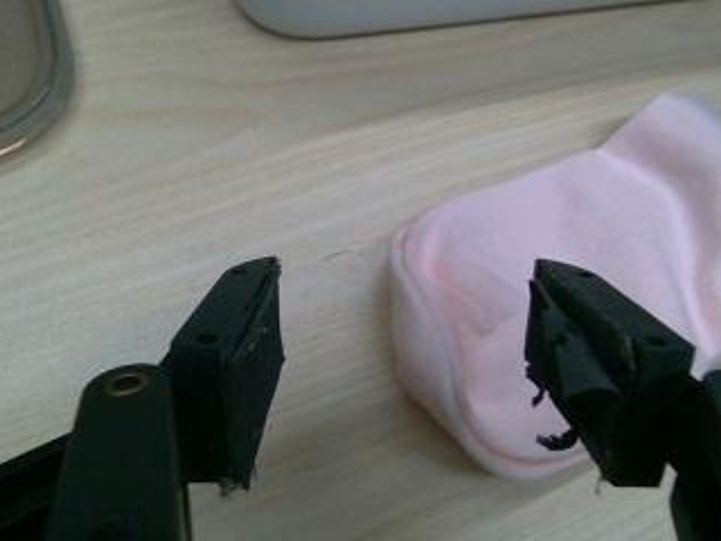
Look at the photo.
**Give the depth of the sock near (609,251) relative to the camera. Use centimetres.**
16.2 cm.

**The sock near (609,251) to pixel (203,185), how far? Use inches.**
5.3 in.

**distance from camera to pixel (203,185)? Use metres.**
0.153 m.

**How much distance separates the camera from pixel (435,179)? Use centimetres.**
16.7 cm.

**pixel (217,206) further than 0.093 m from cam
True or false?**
True.

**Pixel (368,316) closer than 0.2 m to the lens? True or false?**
True.

